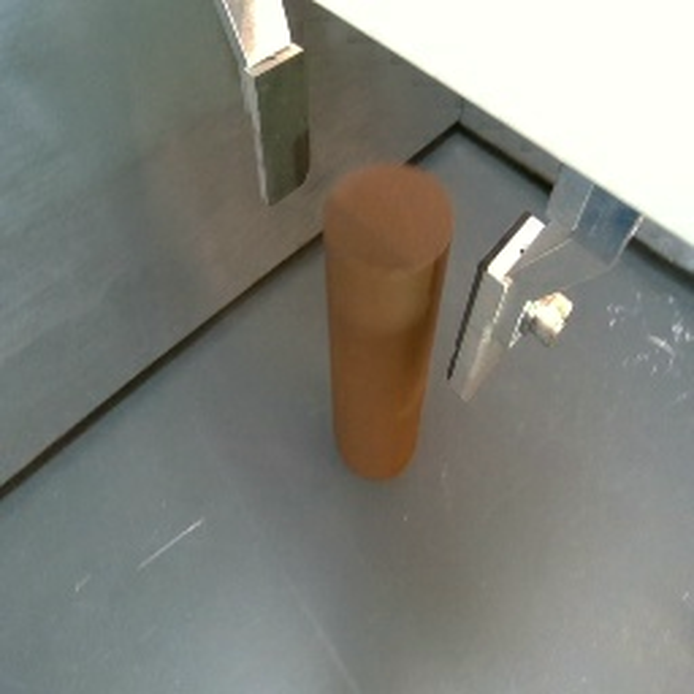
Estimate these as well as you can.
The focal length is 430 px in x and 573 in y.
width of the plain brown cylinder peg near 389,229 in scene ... 3.6 centimetres
